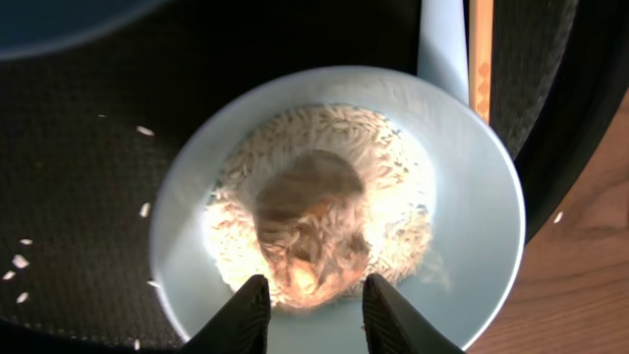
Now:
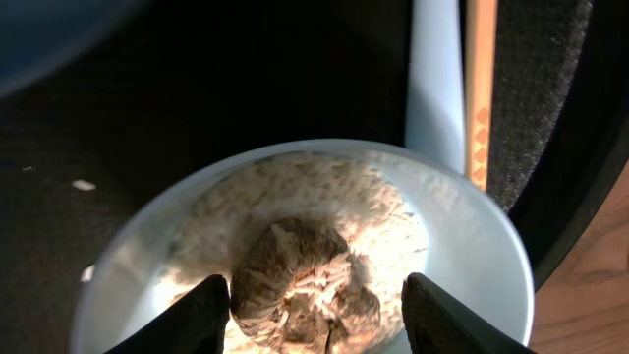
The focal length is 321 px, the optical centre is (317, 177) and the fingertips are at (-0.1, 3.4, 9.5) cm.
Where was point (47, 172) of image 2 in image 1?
[116, 119]
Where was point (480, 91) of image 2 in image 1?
[481, 48]
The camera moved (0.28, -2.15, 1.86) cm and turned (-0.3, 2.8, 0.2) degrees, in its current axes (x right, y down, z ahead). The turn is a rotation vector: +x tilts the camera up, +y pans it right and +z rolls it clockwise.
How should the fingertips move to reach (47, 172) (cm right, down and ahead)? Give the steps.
Same point in image 1: (116, 119)
Lens distortion: small
Corrected for the turn = (116, 119) rotated by (0.3, -2.8, -0.2) degrees = (93, 116)
Shift in y = 116 - 172 = -56 px
Pixels from centre = 116 - 177 = -61 px
Depth = (focal length * move down - pixels from centre * move ahead) / shift = (321 * (-2.15) - (-61) * 1.86) / (-56) = (-690.15 - (-113.46)) / (-56) = -576.69 / (-56) = 10.3 cm
Right of the camera = (x - centre x) * depth / focal length = (47 - 317) * 10.3 / 321 = -8.7 cm
Down from the camera = (y - centre y) * depth / focal length = (172 - 177) * 10.3 / 321 = -0.2 cm
Offset = (right, down, depth) - fingertips = (-8.7, -0.2, 10.3) - (-0.1, 3.4, 9.5) = (-8.6, -3.6, 0.8) cm
Between the fingers? no
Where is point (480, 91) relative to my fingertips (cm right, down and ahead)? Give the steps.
Same point in image 1: (481, 48)
Lens distortion: small
Corrected for the turn = (481, 48) rotated by (0.3, -2.8, -0.2) degrees = (462, 49)
Shift in y = 49 - 91 = -42 px
Pixels from centre = 49 - 177 = -128 px
Depth = (focal length * move down - pixels from centre * move ahead) / shift = (321 * (-2.15) - (-128) * 1.86) / (-42) = (-690.15 - (-238.08)) / (-42) = -452.07 / (-42) = 10.8 cm
Right of the camera = (x - centre x) * depth / focal length = (480 - 317) * 10.8 / 321 = 5.5 cm
Down from the camera = (y - centre y) * depth / focal length = (91 - 177) * 10.8 / 321 = -2.9 cm
Offset = (right, down, depth) - fingertips = (5.5, -2.9, 10.8) - (-0.1, 3.4, 9.5) = (5.6, -6.3, 1.3) cm
Between the fingers? no
